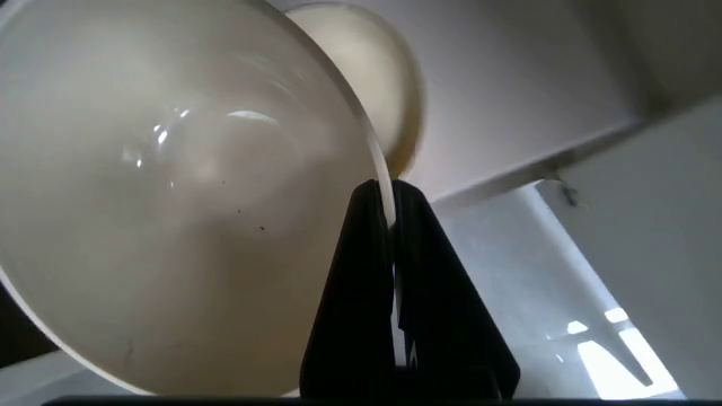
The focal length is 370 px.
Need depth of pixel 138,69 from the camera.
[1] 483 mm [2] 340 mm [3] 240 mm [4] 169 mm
4

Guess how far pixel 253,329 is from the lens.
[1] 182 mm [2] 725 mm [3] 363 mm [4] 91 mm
1

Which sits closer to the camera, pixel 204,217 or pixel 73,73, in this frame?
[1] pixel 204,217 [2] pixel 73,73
2

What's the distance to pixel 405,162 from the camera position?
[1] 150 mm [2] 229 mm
2

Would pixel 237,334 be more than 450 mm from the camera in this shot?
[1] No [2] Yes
1

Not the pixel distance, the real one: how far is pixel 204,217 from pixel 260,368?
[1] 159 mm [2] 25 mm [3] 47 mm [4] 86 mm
4

